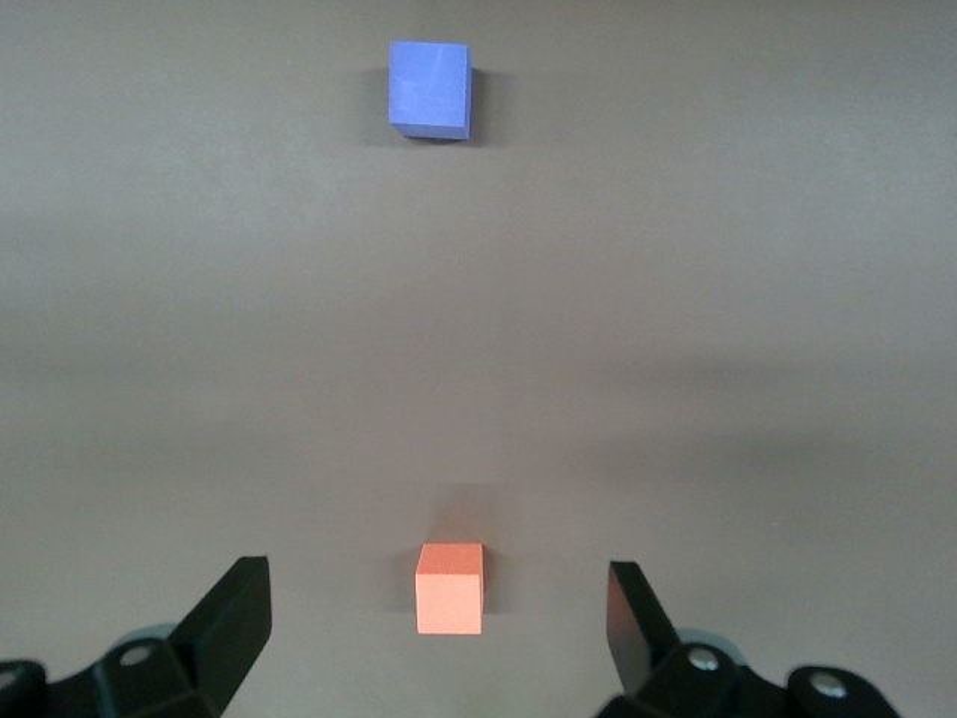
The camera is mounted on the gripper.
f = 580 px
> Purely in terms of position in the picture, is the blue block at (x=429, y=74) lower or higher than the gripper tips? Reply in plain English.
The blue block at (x=429, y=74) is higher in the picture.
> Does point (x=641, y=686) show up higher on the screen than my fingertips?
No.
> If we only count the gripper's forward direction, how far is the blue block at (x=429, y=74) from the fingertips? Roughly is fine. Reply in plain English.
Looks like 12in.
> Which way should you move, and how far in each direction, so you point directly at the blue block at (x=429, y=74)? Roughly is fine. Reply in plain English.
Translate 1in left and 10in up.
